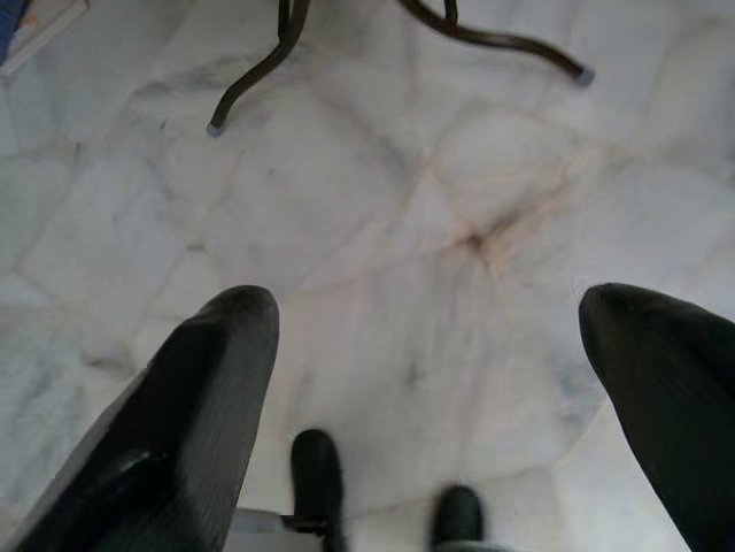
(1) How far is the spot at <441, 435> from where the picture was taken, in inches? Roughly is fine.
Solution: ~25 inches
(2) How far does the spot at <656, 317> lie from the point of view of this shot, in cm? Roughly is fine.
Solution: ~8 centimetres
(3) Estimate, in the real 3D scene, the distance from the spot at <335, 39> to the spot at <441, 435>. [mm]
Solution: ~720 millimetres
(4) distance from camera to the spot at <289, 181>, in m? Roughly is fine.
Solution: ~0.81 metres
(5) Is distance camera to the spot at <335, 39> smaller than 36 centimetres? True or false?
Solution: false
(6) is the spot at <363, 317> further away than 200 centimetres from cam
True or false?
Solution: false
